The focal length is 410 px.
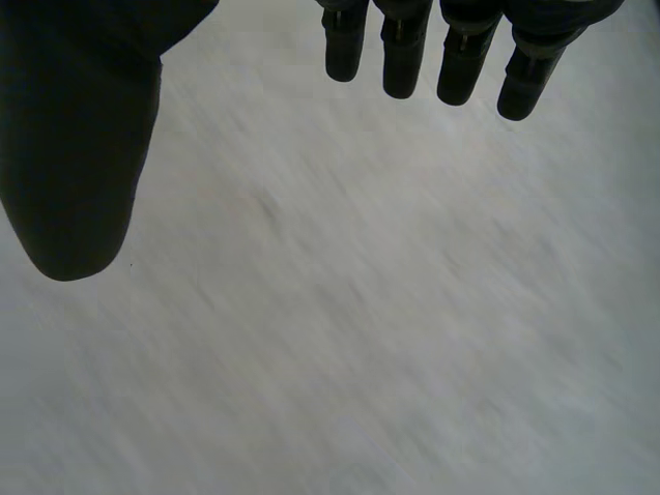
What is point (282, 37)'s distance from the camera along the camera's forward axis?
644 mm

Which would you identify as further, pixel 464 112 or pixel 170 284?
pixel 464 112

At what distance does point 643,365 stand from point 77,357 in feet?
3.322

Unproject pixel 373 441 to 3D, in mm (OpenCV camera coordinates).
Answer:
(63, 280, 589)

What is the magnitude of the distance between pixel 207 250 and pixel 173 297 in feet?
0.248

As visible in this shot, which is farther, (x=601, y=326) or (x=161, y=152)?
(x=601, y=326)

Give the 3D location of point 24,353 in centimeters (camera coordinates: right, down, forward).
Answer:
(-34.3, 11.9, 45.1)

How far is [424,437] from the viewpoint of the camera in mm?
620

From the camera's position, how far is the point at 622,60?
997 millimetres

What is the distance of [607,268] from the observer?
846mm

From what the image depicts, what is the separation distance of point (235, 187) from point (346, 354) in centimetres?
28.8

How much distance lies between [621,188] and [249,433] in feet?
3.032

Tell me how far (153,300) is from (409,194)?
0.427m

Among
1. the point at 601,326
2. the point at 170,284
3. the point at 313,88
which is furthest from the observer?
the point at 601,326

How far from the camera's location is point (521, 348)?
72.3 cm

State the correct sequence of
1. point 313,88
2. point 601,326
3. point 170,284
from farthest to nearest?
point 601,326 > point 313,88 > point 170,284

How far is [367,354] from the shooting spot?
0.609 meters

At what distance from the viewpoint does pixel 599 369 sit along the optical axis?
0.787m

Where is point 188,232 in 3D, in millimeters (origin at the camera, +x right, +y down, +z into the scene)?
(-188, -20, 539)

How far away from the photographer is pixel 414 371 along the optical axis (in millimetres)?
634

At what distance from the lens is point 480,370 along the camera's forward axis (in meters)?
0.681

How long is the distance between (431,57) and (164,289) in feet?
2.040

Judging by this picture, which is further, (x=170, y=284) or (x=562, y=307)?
(x=562, y=307)
